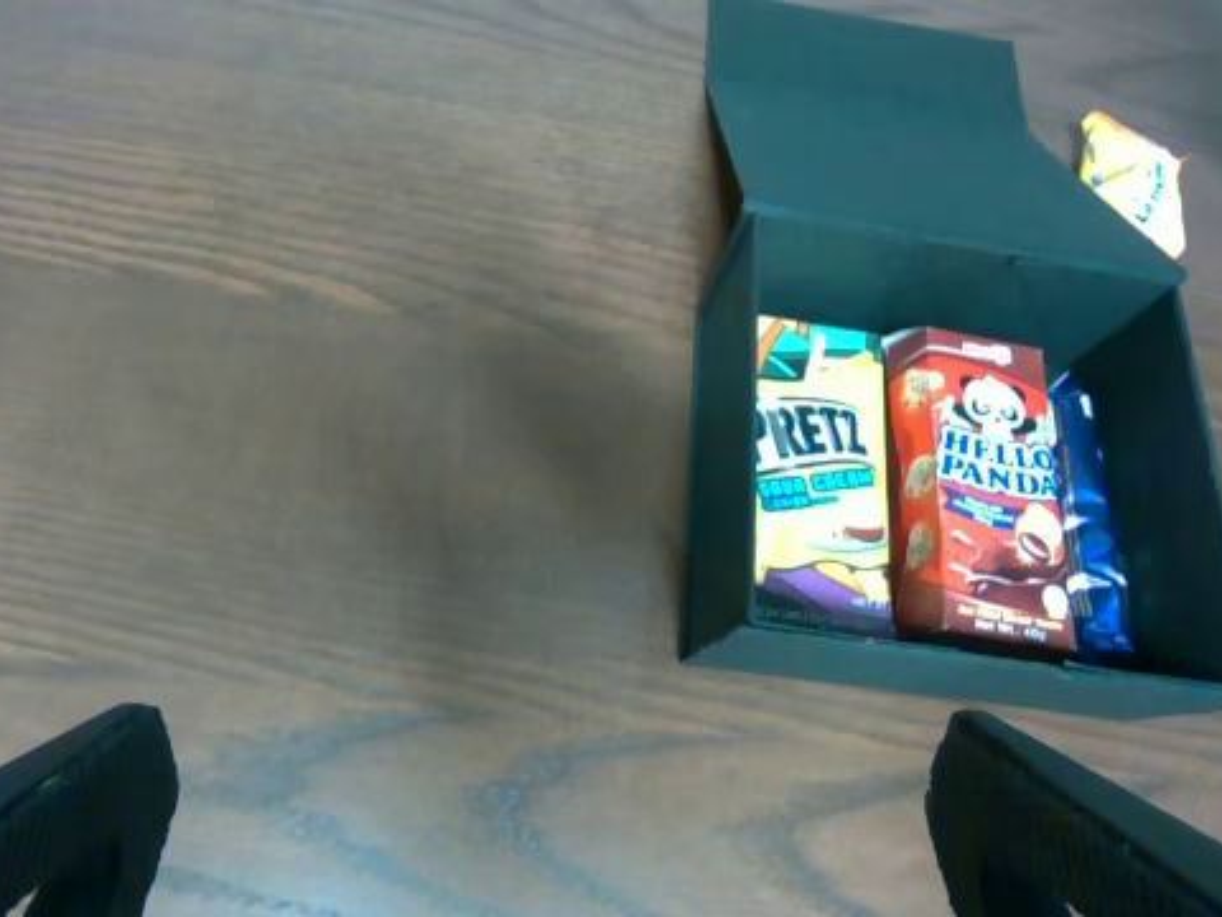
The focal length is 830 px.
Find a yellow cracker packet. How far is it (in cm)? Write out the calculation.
Position in the image: (1131, 166)
Edges: (1082, 129), (1179, 211)
Size in the image = sqrt((1179 - 1082)^2 + (211 - 129)^2) = 127 px
Actual size: about 7.1 cm
Depth = focal length * actual size / size in the image = 830 * 7.1 / 127 = 46.4 cm
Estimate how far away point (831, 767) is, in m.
0.343
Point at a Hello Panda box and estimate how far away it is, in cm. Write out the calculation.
Position in the image: (978, 538)
Edges: (898, 493), (1061, 488)
Size in the image = sqrt((1061 - 898)^2 + (493 - 488)^2) = 163 px
Actual size: about 6.9 cm
Depth = focal length * actual size / size in the image = 830 * 6.9 / 163 = 35.1 cm
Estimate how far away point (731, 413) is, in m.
0.339
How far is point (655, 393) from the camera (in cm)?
40.2
